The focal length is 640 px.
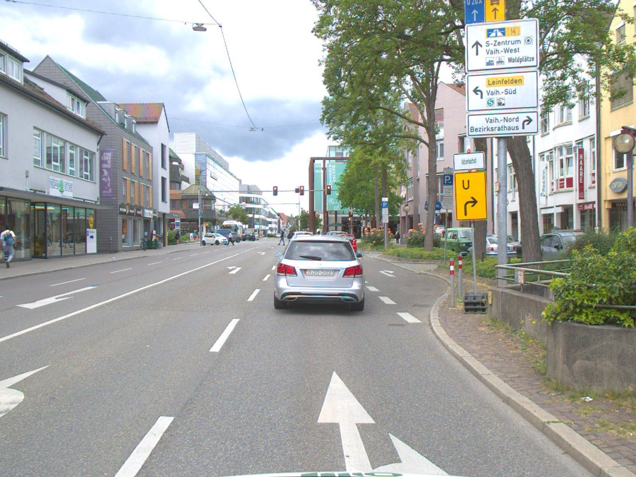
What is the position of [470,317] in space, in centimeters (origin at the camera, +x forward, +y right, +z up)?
(1184, 281, -138)

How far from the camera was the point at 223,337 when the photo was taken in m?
9.39

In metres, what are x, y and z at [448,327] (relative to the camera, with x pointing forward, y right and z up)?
(10.57, 2.15, -1.40)

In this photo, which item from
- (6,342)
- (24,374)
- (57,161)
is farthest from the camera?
(57,161)

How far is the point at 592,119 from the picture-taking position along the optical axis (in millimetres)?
39291

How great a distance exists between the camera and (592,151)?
131 ft

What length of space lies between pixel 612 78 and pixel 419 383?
42.6ft

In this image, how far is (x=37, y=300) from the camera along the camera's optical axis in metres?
14.2

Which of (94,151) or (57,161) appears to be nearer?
(57,161)

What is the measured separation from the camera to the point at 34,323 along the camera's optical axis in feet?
34.4

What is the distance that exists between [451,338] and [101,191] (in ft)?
139

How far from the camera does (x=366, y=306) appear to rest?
12.8 meters

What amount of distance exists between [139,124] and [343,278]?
53970 millimetres

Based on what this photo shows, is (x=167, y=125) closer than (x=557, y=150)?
No

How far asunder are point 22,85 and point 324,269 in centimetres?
2621

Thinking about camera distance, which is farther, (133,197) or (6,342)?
(133,197)

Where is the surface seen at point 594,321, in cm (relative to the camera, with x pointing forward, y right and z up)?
(607, 261, -74)

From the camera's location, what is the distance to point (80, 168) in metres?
39.9

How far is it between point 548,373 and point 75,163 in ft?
123

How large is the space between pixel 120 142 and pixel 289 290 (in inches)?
1567

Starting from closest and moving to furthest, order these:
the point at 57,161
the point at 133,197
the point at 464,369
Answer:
1. the point at 464,369
2. the point at 57,161
3. the point at 133,197

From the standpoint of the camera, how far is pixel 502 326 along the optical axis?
9.95m

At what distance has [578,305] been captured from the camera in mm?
6140
